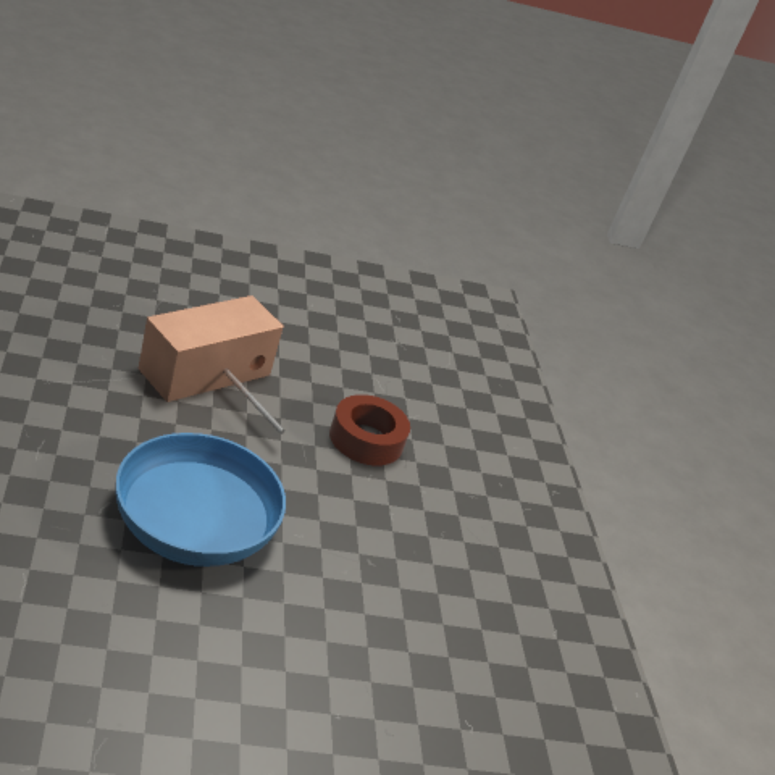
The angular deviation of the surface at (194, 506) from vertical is 90°.
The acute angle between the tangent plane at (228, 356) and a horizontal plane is 90°.
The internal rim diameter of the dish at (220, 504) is 10 cm.
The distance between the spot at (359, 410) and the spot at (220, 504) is 14 cm.
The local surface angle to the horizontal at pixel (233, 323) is 0°.
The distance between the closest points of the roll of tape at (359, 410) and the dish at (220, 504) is 8 cm.
